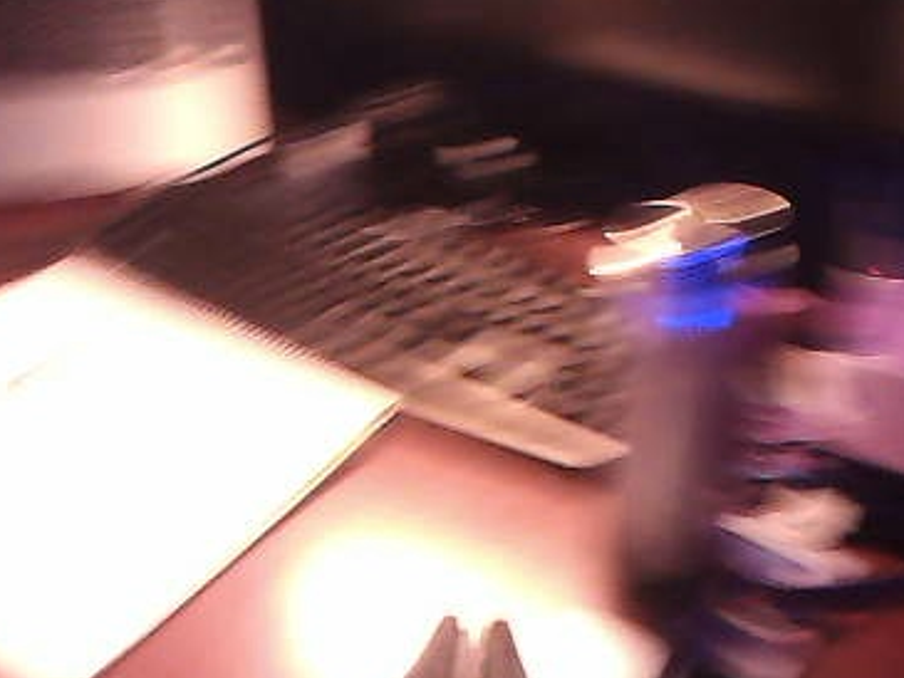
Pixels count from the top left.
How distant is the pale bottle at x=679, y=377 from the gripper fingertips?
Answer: 44.3 centimetres.
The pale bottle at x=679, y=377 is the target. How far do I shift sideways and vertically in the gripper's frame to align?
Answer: Right by 5.1 centimetres, down by 25.8 centimetres.
